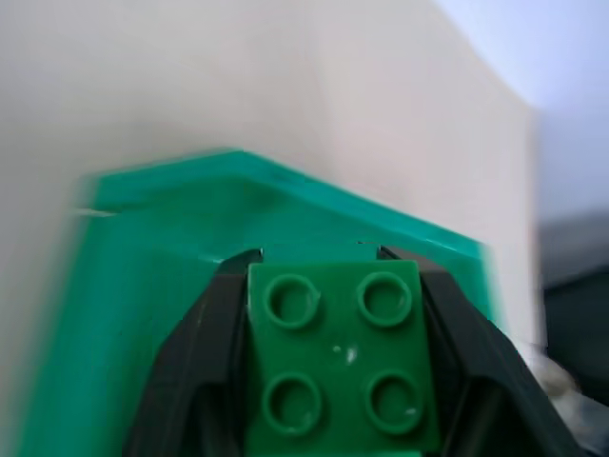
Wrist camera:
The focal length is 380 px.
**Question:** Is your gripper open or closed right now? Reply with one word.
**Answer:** Closed

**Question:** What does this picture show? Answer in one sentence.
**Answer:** It shows a green toy brick with four studs held between dark gripper fingers, with a blurry green tray or bin on a pale surface behind it.

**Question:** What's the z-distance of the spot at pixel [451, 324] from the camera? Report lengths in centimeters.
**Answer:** 6.4 centimeters.

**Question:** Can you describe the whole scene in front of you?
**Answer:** My dark gripper fingers are holding a green toy brick with four round, hollow studs on the face turned toward the camera. Behind it, out of focus, is a green tray or bin on a pale surface. Some blurry dark and whitish shapes are visible near the right edge.

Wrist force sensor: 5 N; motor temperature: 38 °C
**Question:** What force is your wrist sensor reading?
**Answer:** My wrist force sensor is reading 5 N.

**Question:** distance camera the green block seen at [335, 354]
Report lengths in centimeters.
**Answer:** 6.5 centimeters.

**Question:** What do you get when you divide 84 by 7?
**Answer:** 84 divided by 7 is 12.

